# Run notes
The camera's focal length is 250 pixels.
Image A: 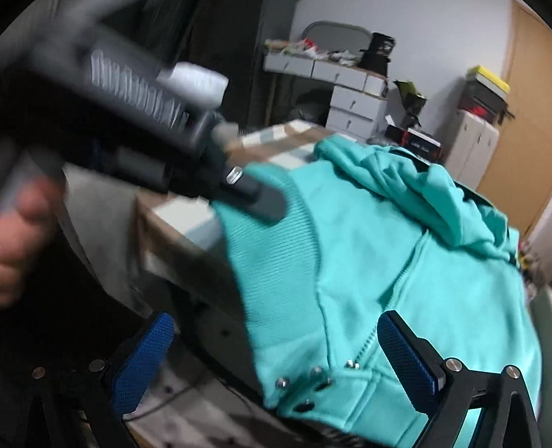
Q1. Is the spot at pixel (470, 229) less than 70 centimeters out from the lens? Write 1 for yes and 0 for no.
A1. 1

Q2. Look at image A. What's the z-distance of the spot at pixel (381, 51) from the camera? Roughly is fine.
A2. 118 centimeters

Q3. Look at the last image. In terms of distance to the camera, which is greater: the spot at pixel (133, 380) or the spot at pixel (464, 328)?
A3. The spot at pixel (464, 328)

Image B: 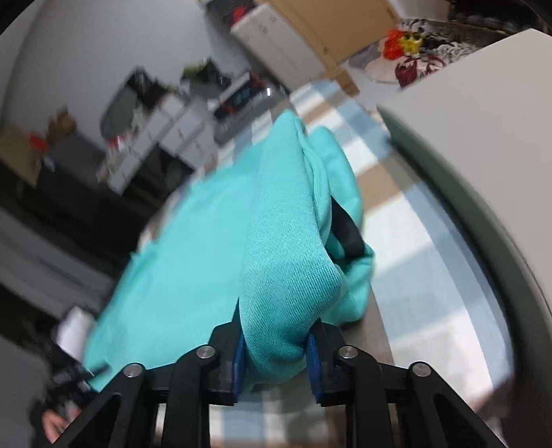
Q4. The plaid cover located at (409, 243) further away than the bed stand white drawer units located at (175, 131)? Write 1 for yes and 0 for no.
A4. 0

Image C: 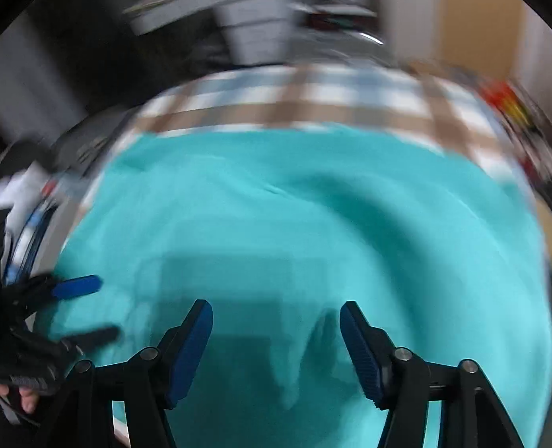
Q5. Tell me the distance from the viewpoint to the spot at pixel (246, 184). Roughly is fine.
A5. 20 centimeters

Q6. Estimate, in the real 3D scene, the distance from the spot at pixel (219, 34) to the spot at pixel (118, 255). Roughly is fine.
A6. 156 centimeters

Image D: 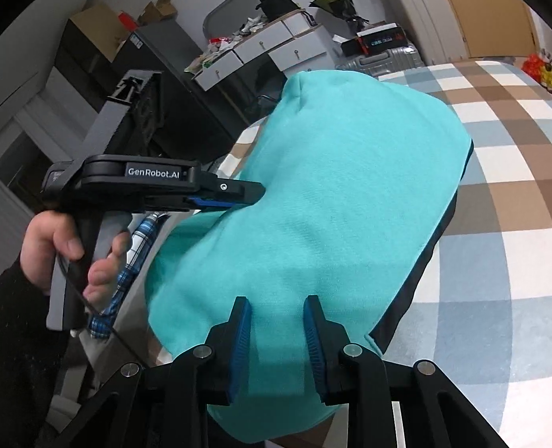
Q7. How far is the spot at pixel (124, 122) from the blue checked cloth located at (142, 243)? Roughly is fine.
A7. 29 centimeters

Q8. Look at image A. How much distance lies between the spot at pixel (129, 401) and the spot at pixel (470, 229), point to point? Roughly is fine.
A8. 42 centimeters

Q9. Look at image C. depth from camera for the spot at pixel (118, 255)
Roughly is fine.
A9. 20 centimeters

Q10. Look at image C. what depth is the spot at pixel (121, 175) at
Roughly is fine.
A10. 24 centimeters

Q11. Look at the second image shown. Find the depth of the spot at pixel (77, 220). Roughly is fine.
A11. 184 centimeters

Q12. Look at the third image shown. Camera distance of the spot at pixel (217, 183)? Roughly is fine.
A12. 21 centimeters

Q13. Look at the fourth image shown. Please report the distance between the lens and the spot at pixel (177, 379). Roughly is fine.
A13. 6 centimeters

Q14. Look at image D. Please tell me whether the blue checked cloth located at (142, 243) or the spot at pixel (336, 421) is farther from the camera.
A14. The blue checked cloth located at (142, 243)

